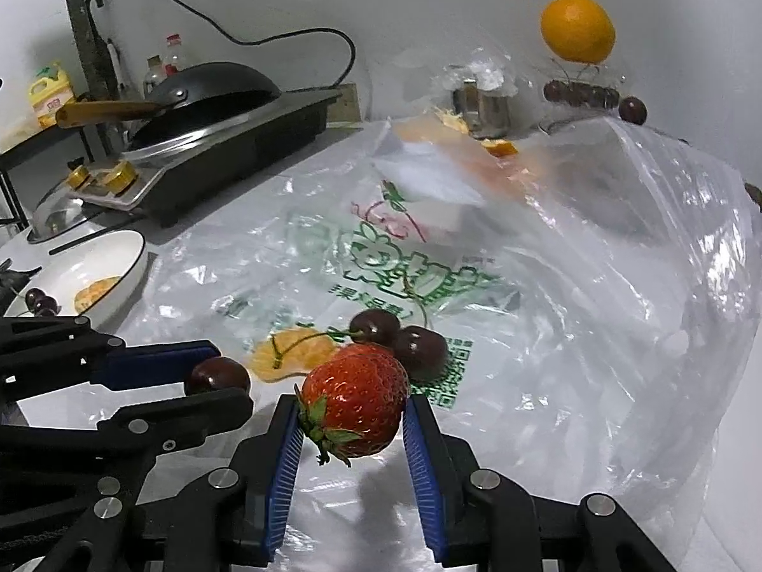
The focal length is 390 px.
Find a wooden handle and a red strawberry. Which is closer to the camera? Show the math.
Wooden handle: pixel (79, 113), depth: about 33.6 cm
Red strawberry: pixel (352, 397), depth: about 10.6 cm
Depths: 10.6 < 33.6
Closer: red strawberry
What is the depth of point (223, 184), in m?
0.49
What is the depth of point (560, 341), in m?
0.18
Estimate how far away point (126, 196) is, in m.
0.37
